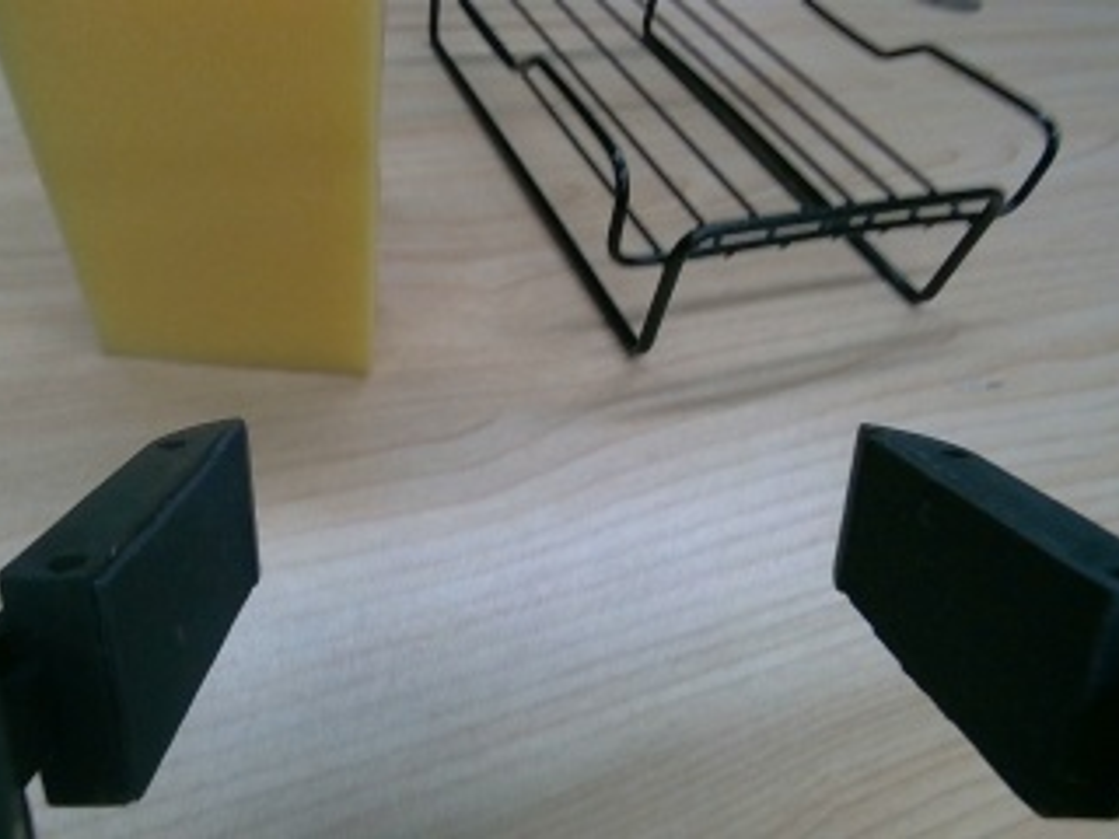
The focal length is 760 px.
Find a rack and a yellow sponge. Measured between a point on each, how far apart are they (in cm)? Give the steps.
Rack: pixel (743, 166), depth ≈ 29.3 cm
Yellow sponge: pixel (197, 103), depth ≈ 14.3 cm
Offset across the image ≈ 16.1 cm
Depth offset = 29.3 − 14.3 = 15.0 cm
Distance = √(offset across the image² + depth offset²) = √(16.1² + 15.0²) = 22.0 cm
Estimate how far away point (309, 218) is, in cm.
16.2
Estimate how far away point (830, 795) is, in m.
0.149
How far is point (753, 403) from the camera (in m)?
0.212
